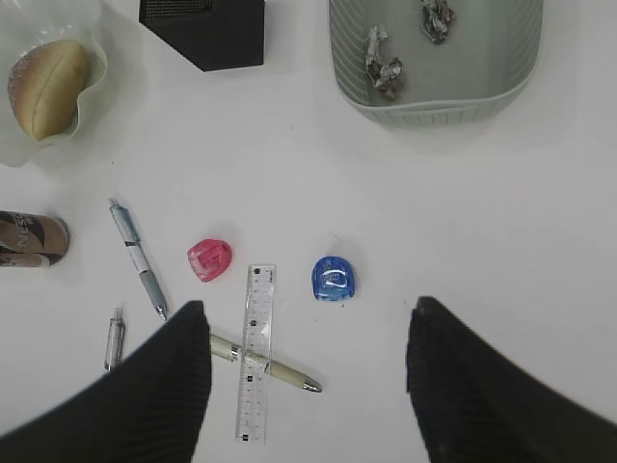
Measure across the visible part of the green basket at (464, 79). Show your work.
Real span ≈ 14.6 cm
Opposite edges: (334, 63), (535, 63)
Apparent span = 535 - 334 = 201 px
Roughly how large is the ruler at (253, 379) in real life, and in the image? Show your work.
Real span ≈ 16.7 cm
Opposite edges: (249, 443), (261, 265)
Apparent span = √((261 - 249)² + (443 - 265)²) = 178 px
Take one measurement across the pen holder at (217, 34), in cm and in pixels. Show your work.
Real span ≈ 10.8 cm
Opposite edges: (157, 35), (263, 35)
Apparent span = 263 - 157 = 106 px
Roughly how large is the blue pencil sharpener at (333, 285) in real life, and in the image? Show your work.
Real span ≈ 4.0 cm
Opposite edges: (333, 257), (333, 301)
Apparent span = 301 - 257 = 44 px
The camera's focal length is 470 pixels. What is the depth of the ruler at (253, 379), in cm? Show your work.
Depth = focal length × real span / apparent span = 470 × 16.7 / 178 = 44.1 cm
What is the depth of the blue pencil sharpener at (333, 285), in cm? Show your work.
Depth = focal length × real span / apparent span = 470 × 4.0 / 44 = 42.7 cm
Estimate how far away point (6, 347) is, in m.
0.551
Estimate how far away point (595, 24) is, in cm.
40.2
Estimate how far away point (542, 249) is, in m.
0.395
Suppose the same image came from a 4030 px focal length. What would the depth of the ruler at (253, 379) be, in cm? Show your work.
Depth = focal length × real span / apparent span = 4030 × 16.7 / 178 = 378.1 cm
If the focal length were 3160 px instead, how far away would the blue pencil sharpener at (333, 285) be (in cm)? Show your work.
Depth = focal length × real span / apparent span = 3160 × 4.0 / 44 = 287.3 cm
